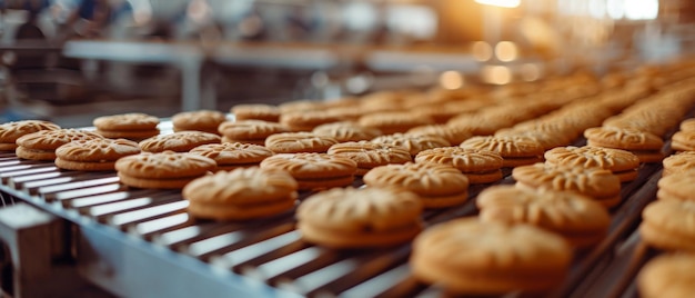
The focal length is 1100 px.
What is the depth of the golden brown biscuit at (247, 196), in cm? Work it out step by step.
Edges: (183, 197), (298, 185)
Real size ≈ 5.7 cm
Size in the image = √((298 - 183)² + (197 - 185)²) = 116 px
Depth = focal length · real size / size in the image = 1100 · 5.7 / 116 = 54.1 cm
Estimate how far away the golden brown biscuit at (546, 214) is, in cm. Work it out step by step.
Edges: (479, 194), (607, 231)
Real size ≈ 6.2 cm
Size in the image = √((607 - 479)² + (231 - 194)²) = 133 px
Depth = focal length · real size / size in the image = 1100 · 6.2 / 133 = 51.3 cm
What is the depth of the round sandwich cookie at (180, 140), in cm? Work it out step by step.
Edges: (139, 142), (220, 141)
Real size ≈ 5.1 cm
Size in the image = √((220 - 139)² + (142 - 141)²) = 81 px
Depth = focal length · real size / size in the image = 1100 · 5.1 / 81 = 69.3 cm
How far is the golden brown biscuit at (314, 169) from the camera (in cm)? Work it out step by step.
Edges: (260, 166), (357, 166)
Real size ≈ 5.4 cm
Size in the image = 357 - 260 = 97 px
Depth = focal length · real size / size in the image = 1100 · 5.4 / 97 = 61.2 cm
